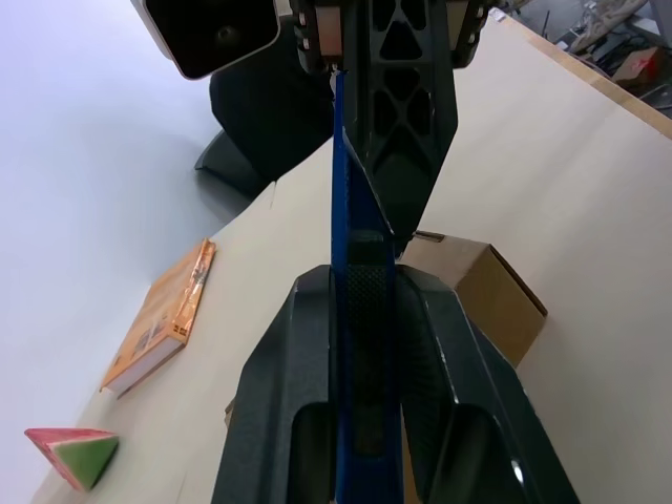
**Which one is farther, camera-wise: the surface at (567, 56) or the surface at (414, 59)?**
surface at (567, 56)

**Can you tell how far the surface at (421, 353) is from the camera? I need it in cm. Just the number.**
6.9

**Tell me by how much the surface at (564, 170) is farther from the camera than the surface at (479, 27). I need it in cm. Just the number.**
15.6

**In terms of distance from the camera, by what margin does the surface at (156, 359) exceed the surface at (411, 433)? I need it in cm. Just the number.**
49.9

